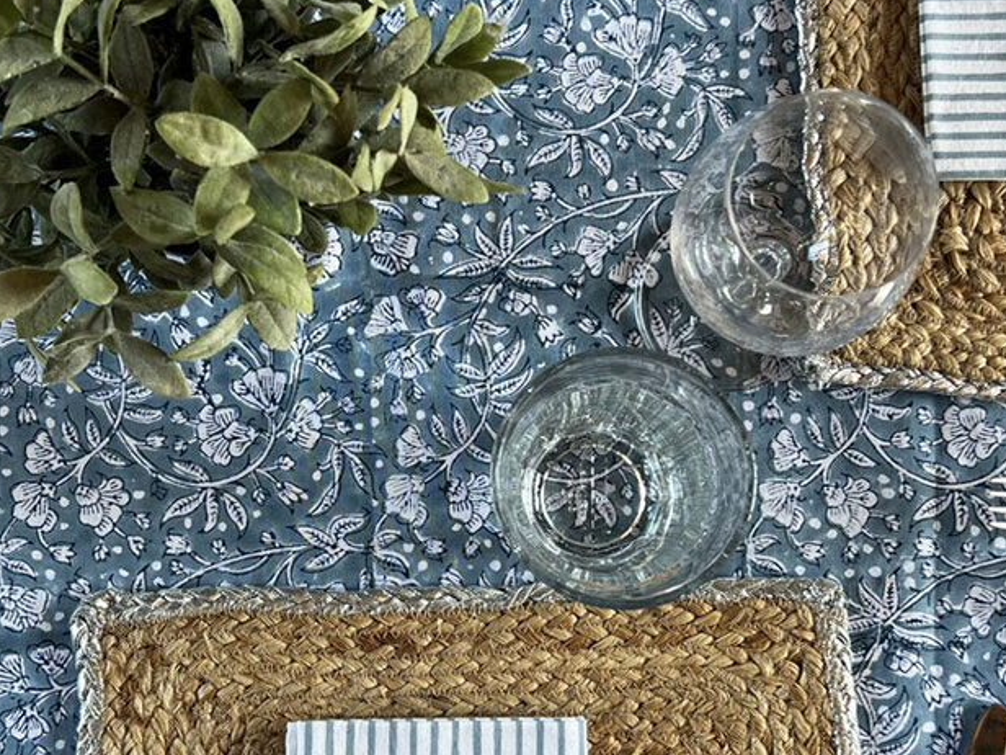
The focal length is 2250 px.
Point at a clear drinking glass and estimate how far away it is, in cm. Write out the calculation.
Location: (805, 223)
Edges: (704, 317), (910, 125)
Size in the image = √((910 − 704)² + (317 − 125)²) = 282 px
Physical size ≈ 10.9 cm
Depth = focal length × physical size ÷ size in the image = 2250 × 10.9 ÷ 282 = 87.0 cm
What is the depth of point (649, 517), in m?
0.888
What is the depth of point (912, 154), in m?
0.862
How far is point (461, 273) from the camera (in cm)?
89.4
